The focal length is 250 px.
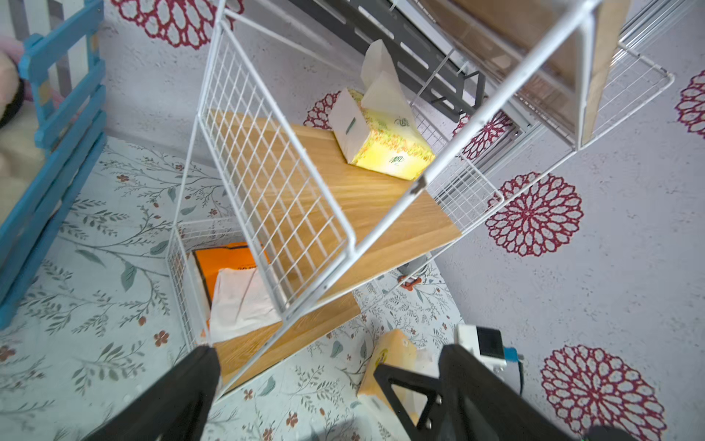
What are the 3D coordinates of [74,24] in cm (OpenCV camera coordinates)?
(-26.6, -18.6, 25.0)

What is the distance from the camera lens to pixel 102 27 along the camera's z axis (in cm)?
35.5

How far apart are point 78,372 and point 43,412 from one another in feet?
0.110

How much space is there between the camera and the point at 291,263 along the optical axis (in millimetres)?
164

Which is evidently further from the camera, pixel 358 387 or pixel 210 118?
pixel 358 387

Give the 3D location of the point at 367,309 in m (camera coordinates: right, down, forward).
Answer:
(0.065, 0.177, 0.510)

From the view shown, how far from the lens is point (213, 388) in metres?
0.091

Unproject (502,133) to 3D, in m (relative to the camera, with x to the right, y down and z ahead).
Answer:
(0.485, -0.229, 0.711)

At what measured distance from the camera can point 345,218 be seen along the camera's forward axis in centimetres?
11.3

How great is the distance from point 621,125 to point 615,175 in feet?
0.343

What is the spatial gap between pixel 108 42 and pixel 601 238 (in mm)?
991

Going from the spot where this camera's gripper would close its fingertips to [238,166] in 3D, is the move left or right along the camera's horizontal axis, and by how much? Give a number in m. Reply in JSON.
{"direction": "left", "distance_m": 0.077}

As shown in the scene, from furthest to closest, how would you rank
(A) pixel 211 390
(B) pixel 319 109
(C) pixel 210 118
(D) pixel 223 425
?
(B) pixel 319 109 > (D) pixel 223 425 > (C) pixel 210 118 > (A) pixel 211 390

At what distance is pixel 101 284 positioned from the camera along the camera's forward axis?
0.307 metres

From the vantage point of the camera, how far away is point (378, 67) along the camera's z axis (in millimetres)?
267

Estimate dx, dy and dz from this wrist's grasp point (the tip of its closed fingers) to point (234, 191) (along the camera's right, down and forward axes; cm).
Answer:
(-7.7, -7.0, 9.4)

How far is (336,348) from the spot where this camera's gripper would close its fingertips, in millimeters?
366

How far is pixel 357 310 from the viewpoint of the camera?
1.581ft

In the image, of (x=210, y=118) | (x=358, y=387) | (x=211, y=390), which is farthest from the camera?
(x=358, y=387)

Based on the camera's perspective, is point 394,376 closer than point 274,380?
Yes

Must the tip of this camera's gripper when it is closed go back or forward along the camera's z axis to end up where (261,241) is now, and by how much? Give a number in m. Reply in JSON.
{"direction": "forward", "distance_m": 0.075}

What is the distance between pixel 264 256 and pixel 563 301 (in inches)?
29.01

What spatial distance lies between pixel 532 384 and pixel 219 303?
74.9 centimetres

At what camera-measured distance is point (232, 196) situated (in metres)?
0.188

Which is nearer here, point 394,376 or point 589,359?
point 394,376

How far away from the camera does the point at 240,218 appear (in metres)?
0.180

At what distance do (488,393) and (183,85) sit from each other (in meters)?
0.549
